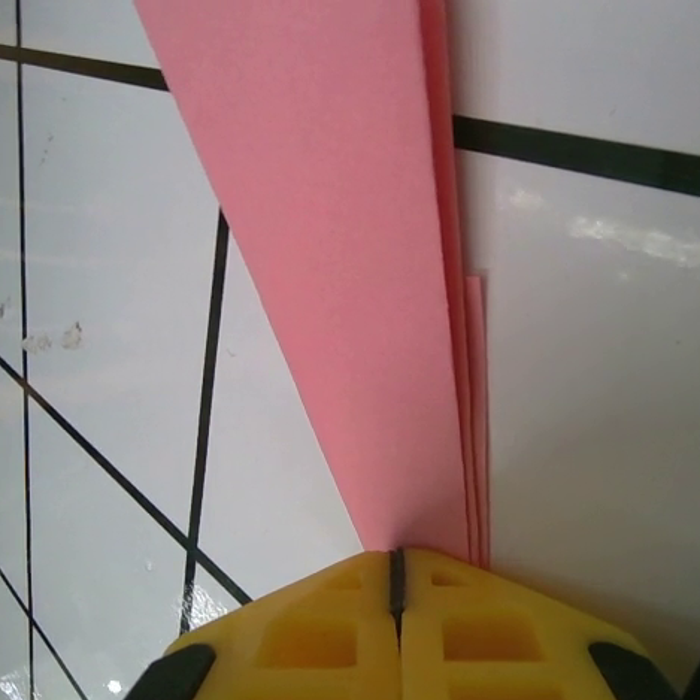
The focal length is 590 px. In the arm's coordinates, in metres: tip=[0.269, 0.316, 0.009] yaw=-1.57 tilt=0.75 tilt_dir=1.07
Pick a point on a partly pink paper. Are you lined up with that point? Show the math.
Partly pink paper: pixel (303, 97)
Where the gripper would land if lowered vertically: (411, 575)
Offset right in the image: about -0.009 m
Offset up in the image: about 0.073 m
Image right, in the arm's axes = (cos(yaw), sin(yaw)) = (cos(-1.57), sin(-1.57)) = (0.001, -1.000)
Image up, in the arm's axes = (-sin(yaw), cos(yaw)) = (1.000, 0.001)
Move = offset right * image right + offset up * image up = -0.009 * (0.001, -1.000) + 0.073 * (1.000, 0.001) = (0.073, 0.009) m
Target = tip + move = (0.269, 0.316) + (0.073, 0.009) = (0.342, 0.325) m
Distance to move = sqrt(0.073^2 + 0.009^2) = 0.074 m
Lined up (within 0.02 m)? 0.074 >= 0.02, so no
